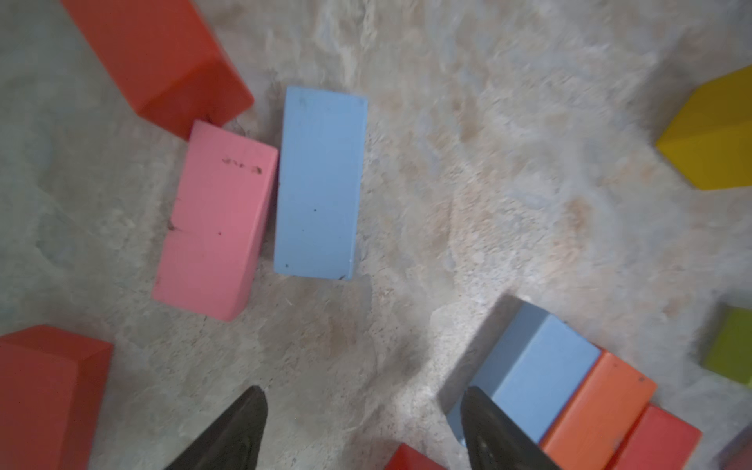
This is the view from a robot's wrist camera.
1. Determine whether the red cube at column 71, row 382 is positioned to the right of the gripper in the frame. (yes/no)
No
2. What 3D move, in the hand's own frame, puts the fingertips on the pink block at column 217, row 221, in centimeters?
Left by 5.0 cm, up by 5.5 cm, forward by 2.1 cm
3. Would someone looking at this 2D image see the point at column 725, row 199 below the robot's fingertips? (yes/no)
No
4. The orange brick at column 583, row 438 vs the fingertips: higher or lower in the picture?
Lower
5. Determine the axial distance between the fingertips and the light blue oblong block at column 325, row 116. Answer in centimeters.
Approx. 3.3 cm
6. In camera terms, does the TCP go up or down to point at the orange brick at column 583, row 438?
Down
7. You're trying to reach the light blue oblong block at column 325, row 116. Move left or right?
Left
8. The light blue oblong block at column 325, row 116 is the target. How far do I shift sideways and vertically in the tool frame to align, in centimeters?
Left by 1.3 cm, up by 8.5 cm
